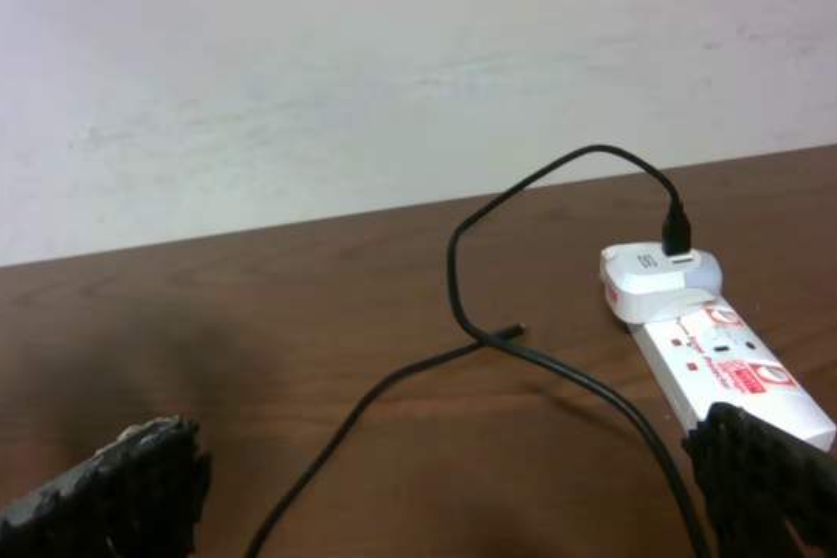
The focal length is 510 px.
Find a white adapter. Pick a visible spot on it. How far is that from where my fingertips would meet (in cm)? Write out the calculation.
Where the fingertips would meet: pixel (432, 461), depth ≈ 9.5 cm
White adapter: pixel (712, 363), depth ≈ 28.7 cm
Forward = object depth − fingertip depth = 28.7 − 9.5 = 19.2 cm
Right of the fingertips ≈ 16.0 cm
Down from the fingertips ≈ 1.5 cm
Total distance = √(forward² + right² + down²) = √(19.2² + 16.0² + 1.5²) = 25.0 cm
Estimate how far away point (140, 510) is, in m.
0.08
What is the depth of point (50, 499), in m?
0.07
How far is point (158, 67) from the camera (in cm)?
54.2
